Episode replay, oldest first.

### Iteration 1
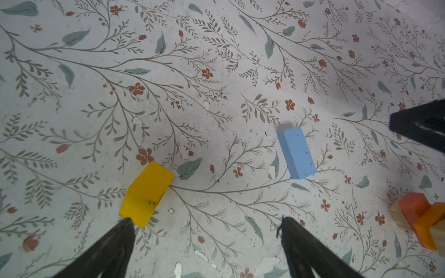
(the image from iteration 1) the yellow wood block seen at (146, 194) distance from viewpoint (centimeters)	14
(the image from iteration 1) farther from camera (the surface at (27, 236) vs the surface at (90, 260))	surface at (27, 236)

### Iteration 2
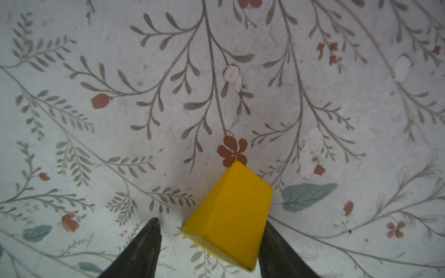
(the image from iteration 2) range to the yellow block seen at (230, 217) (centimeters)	8
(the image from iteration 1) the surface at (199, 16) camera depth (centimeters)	23
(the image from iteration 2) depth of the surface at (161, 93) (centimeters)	9
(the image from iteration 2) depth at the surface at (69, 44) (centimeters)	8
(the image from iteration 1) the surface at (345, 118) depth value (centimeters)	25
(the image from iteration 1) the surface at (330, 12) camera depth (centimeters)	29
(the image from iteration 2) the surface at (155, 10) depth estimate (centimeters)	8
